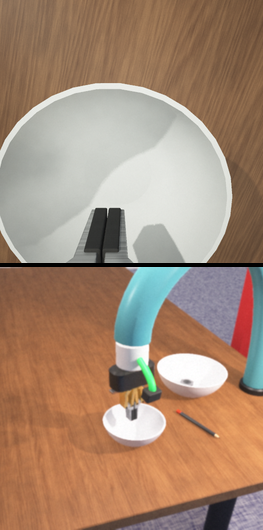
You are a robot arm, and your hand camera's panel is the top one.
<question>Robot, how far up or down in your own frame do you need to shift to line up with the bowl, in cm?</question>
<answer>Up: 1.9 cm.</answer>
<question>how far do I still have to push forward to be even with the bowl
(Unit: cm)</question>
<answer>4.1 cm.</answer>
